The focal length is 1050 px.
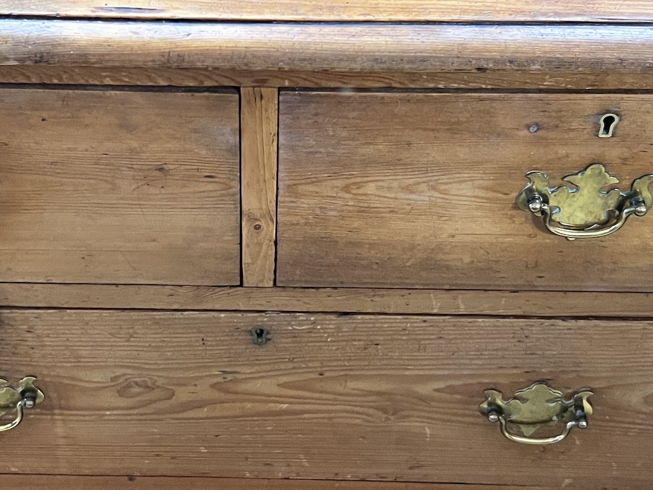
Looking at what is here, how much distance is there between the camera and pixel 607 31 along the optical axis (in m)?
0.65

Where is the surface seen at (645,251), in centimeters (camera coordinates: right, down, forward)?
(23, 0, 79)

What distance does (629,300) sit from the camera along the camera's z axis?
83 centimetres

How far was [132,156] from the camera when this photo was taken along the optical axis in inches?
28.3

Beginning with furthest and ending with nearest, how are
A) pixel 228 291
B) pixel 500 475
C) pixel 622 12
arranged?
1. pixel 500 475
2. pixel 228 291
3. pixel 622 12

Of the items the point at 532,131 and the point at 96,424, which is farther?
the point at 96,424

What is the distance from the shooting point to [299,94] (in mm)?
690

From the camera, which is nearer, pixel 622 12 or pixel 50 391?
pixel 622 12

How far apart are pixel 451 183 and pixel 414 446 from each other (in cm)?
30

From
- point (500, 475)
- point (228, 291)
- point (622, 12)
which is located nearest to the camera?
point (622, 12)

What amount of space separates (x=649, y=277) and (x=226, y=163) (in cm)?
33

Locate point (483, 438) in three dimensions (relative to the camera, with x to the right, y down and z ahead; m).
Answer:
(0.14, 0.17, 0.94)

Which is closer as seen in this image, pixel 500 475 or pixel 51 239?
pixel 51 239

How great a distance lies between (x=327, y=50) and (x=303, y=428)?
1.32ft

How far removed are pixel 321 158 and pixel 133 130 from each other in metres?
0.13

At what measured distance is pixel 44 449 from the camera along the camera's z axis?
938 millimetres

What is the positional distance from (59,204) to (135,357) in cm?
17

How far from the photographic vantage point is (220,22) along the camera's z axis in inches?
25.3

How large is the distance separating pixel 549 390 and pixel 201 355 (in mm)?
288

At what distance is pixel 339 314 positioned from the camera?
2.74ft

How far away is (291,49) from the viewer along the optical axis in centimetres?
63

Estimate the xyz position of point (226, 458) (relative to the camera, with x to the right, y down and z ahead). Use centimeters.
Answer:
(-9, 19, 95)

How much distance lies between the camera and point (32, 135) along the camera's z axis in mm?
706
